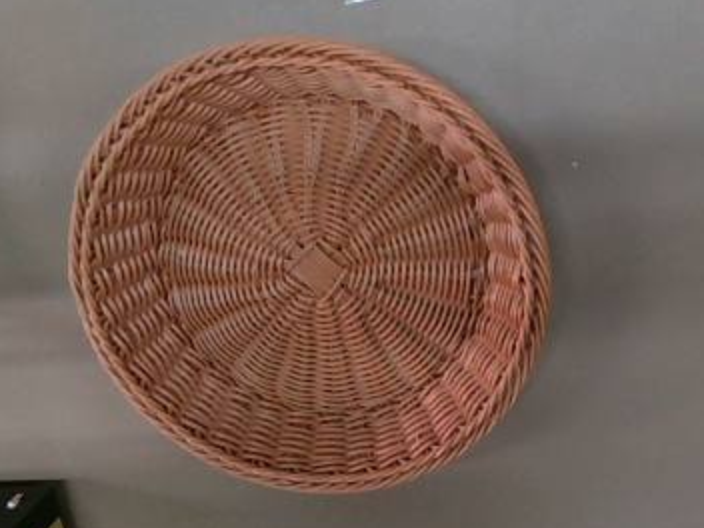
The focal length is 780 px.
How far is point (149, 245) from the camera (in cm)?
51.0
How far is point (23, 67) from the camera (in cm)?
49.7
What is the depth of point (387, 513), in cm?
59.1
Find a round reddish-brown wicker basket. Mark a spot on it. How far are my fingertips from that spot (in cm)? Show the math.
Where the fingertips would meet: pixel (408, 526), depth ≈ 16.3 cm
Round reddish-brown wicker basket: pixel (311, 255), depth ≈ 51.3 cm
Ahead = object depth - fingertip depth = 51.3 - 16.3 = 35.0 cm
Right of the fingertips ≈ -9.0 cm
Down from the fingertips ≈ -6.8 cm
Total distance = sqrt(ahead^2 + right^2 + down^2) = sqrt(35.0^2 + (-9.0)^2 + (-6.8)^2) = 36.8 cm
